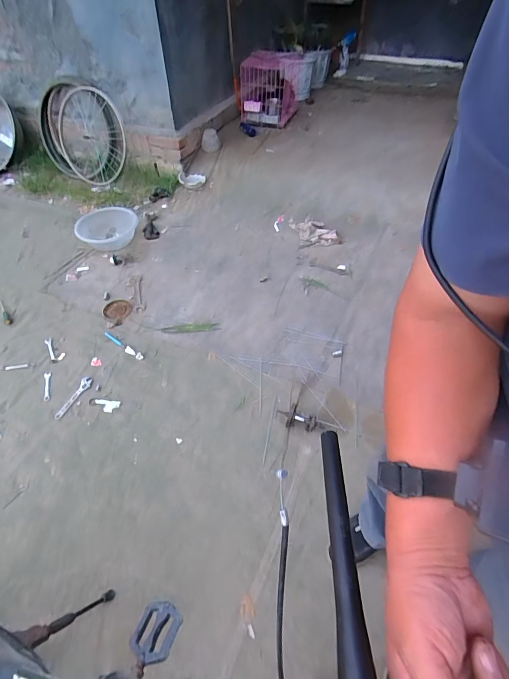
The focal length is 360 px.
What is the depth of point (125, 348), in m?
1.528
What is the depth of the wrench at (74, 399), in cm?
136.5
